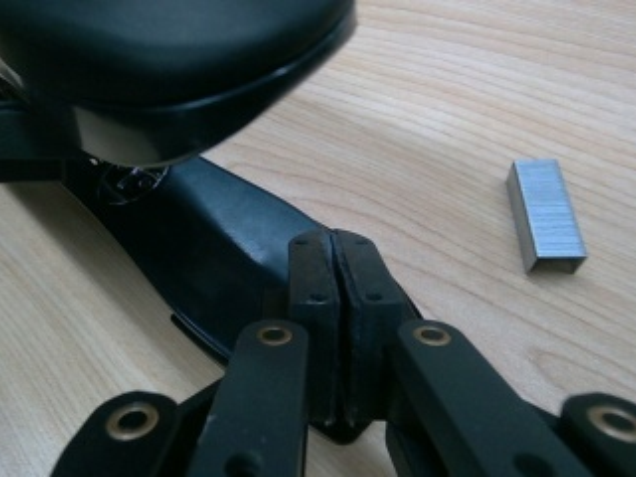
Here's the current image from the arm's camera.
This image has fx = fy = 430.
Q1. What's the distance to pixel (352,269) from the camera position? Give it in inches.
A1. I'd estimate 2.9 inches.

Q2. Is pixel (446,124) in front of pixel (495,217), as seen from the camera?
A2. No.

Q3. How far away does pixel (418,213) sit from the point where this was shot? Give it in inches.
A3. Estimated at 5.6 inches.

